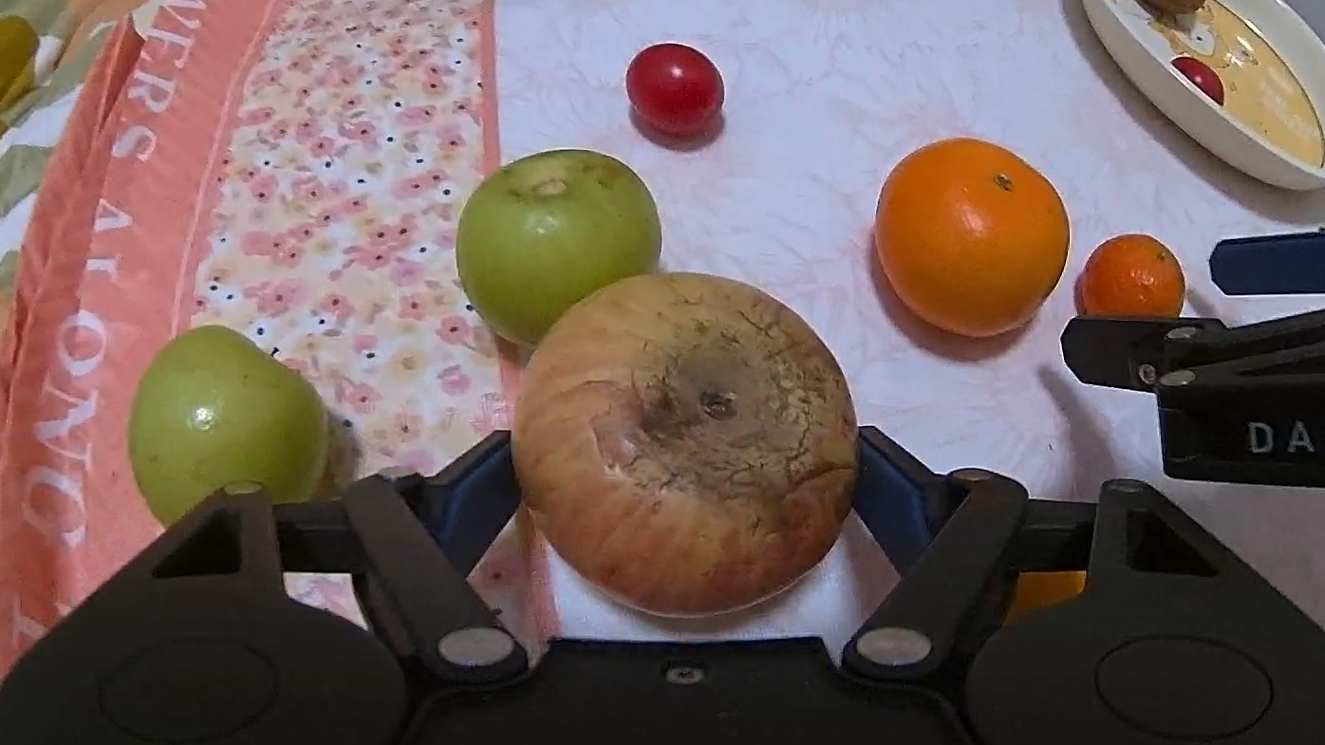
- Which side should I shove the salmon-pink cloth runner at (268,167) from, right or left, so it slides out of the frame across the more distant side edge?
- Left.
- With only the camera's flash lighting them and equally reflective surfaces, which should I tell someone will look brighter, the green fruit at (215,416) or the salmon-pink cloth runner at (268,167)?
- The green fruit.
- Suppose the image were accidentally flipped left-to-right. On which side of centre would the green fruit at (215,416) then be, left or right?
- Right.
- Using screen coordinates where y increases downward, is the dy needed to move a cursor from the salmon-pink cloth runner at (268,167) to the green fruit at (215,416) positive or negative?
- Positive.
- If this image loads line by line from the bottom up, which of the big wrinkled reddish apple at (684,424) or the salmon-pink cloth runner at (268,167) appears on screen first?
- The big wrinkled reddish apple.
